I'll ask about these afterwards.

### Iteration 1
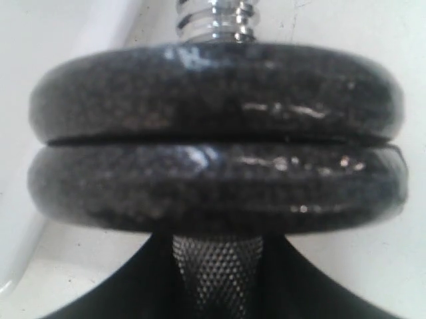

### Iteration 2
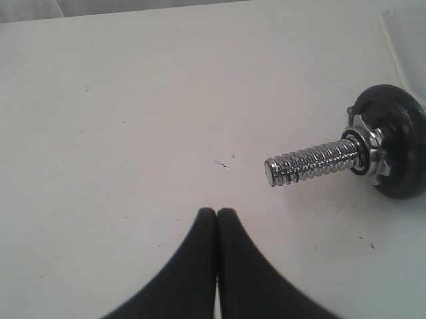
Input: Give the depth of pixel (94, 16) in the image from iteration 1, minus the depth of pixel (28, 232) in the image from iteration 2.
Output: -0.142 meters
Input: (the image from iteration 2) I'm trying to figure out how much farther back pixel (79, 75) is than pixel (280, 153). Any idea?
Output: 0.180 meters
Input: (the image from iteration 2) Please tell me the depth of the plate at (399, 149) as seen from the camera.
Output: 0.235 meters
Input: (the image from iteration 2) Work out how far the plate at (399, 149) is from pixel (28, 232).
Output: 0.309 meters
